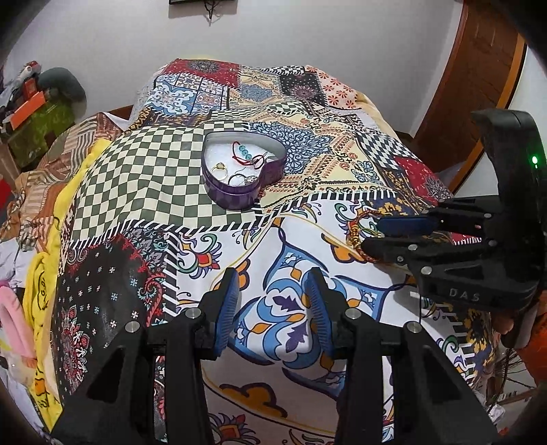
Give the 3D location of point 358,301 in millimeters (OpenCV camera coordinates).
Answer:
(56, 53, 123)

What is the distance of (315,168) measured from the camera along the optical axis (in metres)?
0.233

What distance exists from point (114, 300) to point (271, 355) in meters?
0.128

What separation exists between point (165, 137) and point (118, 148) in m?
0.073

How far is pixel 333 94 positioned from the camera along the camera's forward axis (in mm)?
600

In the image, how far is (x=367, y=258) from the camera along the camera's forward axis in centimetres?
15.6

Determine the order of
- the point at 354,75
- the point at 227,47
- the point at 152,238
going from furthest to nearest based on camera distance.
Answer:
the point at 354,75 → the point at 227,47 → the point at 152,238

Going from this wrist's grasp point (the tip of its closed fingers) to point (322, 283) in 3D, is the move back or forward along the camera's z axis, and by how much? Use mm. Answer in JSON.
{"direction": "back", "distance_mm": 28}

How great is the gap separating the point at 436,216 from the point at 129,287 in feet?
0.866

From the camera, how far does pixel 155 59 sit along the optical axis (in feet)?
2.861

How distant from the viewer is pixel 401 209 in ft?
0.666

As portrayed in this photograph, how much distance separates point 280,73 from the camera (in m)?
0.625

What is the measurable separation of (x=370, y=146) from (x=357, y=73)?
1.474m

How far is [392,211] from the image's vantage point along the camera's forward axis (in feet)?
0.657

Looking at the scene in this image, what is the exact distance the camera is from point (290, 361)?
0.097m

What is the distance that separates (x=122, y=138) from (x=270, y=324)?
319 mm

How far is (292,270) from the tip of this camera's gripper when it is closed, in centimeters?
1.7

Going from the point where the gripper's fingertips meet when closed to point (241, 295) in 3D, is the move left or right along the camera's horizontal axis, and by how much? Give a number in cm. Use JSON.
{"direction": "left", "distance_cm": 2.3}

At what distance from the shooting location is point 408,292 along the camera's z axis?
127 millimetres

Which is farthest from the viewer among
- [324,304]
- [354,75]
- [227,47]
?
[354,75]

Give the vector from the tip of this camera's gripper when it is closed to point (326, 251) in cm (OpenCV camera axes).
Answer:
(4.0, -1.1, 2.5)

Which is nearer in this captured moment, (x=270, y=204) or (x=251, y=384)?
(x=251, y=384)

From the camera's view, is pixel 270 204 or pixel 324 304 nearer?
pixel 324 304

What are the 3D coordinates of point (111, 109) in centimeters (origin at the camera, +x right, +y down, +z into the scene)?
(-116.4, -80.0, 100.6)

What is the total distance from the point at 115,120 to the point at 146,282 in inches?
34.41

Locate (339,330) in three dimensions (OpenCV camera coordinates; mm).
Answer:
(26, 43, 72)

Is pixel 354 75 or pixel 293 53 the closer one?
pixel 293 53
